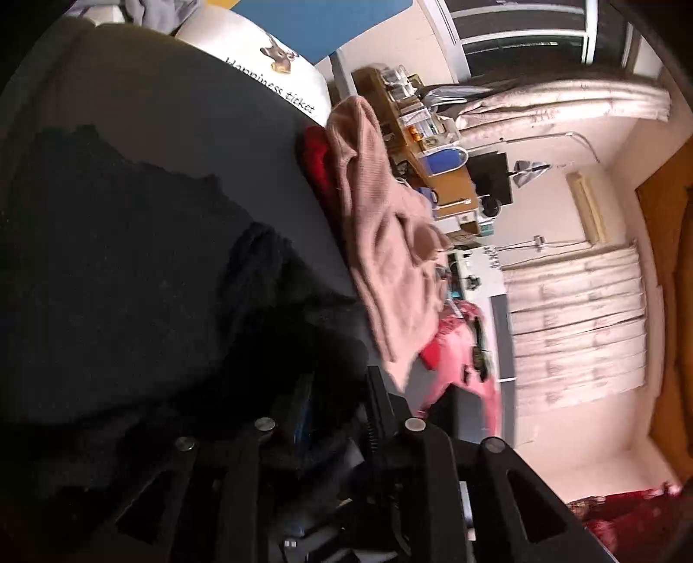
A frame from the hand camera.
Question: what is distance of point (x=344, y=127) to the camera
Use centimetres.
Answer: 29.9 cm

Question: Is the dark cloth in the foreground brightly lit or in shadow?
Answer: The dark cloth in the foreground is mostly in shadow.

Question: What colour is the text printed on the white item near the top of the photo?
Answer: The printed text is black.

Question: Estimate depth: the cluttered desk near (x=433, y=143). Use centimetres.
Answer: 117.6 cm

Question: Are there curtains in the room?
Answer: Yes, there are pale curtains on the right side of the photo.

